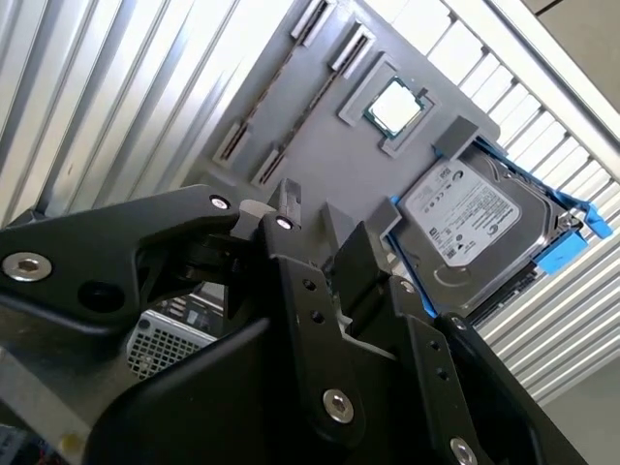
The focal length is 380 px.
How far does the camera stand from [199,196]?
0.102 meters

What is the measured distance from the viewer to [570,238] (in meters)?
0.208

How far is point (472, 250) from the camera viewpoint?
0.256 m

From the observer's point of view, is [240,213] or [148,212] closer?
[148,212]

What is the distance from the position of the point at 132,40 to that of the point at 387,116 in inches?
7.93

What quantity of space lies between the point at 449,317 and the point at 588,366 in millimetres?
564

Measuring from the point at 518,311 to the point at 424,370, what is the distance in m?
0.445

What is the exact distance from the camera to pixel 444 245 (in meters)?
0.280

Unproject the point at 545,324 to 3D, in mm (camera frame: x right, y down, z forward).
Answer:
(297, 116, 476)

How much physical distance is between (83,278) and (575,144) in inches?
16.45

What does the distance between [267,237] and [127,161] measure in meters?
0.274

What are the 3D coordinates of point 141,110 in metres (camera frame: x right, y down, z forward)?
(-0.134, -0.097, 0.305)

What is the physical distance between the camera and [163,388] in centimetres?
5.8

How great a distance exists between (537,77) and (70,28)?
368 millimetres

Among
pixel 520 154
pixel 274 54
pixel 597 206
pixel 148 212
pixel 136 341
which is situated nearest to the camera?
pixel 148 212

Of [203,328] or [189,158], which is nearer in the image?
[189,158]

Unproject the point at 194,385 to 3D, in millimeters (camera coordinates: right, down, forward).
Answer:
(-18, 24, 61)

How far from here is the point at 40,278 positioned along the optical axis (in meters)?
0.061

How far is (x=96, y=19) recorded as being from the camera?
0.271 metres

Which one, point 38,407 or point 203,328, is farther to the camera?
point 203,328

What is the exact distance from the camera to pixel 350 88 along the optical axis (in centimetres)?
30.1

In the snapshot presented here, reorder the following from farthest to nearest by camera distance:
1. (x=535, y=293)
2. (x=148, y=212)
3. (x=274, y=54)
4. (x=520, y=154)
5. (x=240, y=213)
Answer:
1. (x=535, y=293)
2. (x=520, y=154)
3. (x=274, y=54)
4. (x=240, y=213)
5. (x=148, y=212)

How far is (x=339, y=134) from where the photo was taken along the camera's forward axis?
32.2 cm
